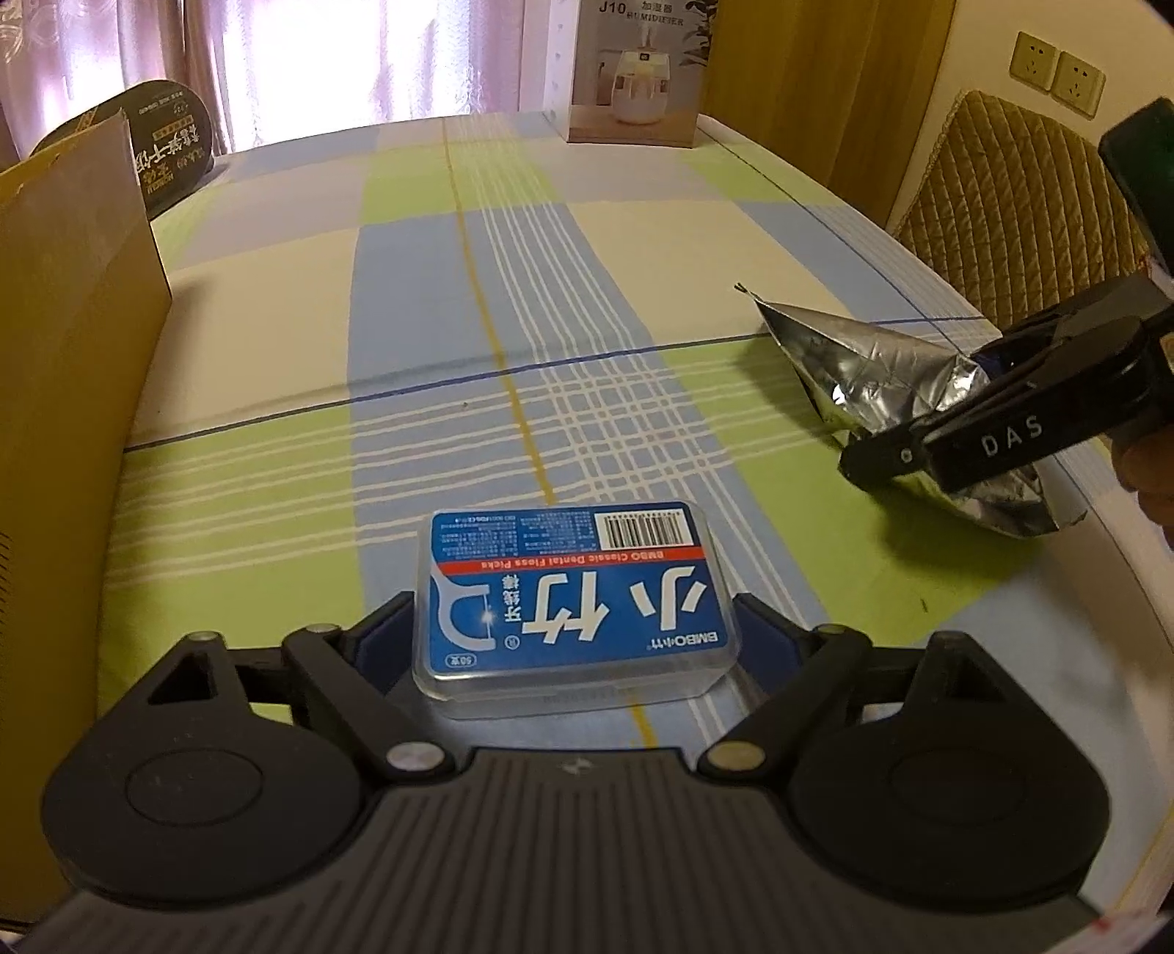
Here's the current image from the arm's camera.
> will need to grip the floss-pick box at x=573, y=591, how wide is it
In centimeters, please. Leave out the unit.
5.5
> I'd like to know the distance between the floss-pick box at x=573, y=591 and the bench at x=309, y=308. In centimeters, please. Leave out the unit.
22.1
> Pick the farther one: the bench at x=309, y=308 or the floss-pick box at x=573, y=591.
bench
